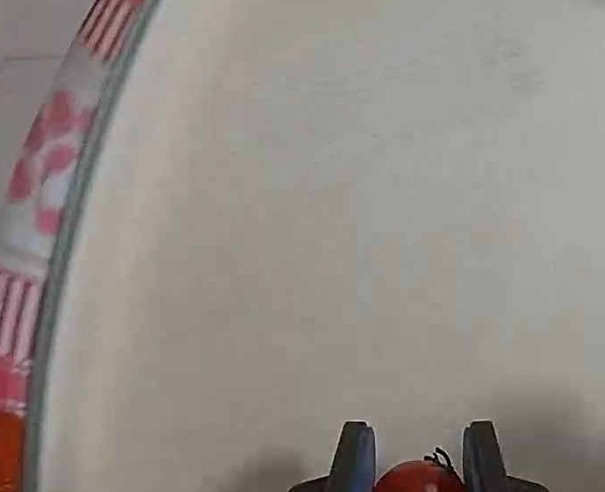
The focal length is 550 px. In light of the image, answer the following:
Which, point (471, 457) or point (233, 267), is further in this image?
point (233, 267)

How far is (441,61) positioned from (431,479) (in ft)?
0.45

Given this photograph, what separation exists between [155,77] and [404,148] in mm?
87

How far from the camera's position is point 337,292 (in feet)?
0.54

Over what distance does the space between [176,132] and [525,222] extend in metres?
0.12

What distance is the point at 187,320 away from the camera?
16.8 cm

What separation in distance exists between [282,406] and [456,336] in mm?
56

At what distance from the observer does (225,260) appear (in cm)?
17.1

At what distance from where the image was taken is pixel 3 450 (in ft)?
0.46

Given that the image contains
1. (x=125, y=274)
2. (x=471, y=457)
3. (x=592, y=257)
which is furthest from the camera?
(x=125, y=274)

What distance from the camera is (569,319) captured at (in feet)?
0.49

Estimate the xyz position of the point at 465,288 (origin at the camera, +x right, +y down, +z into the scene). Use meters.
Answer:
(0.049, 0.013, 0.157)

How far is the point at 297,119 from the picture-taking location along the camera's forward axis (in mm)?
180

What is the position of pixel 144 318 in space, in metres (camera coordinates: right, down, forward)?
(-0.052, 0.022, 0.170)

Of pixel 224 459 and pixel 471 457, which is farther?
pixel 224 459

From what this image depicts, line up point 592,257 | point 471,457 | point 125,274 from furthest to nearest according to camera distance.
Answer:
point 125,274 → point 592,257 → point 471,457

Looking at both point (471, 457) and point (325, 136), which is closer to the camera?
point (471, 457)

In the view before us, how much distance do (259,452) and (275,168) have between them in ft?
0.29

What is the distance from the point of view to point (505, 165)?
166 millimetres

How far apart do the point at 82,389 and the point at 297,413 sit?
7.1 cm

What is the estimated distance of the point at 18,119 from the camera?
929mm

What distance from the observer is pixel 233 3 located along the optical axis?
0.20 m

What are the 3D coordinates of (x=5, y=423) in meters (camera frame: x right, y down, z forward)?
(-0.094, 0.050, 0.144)
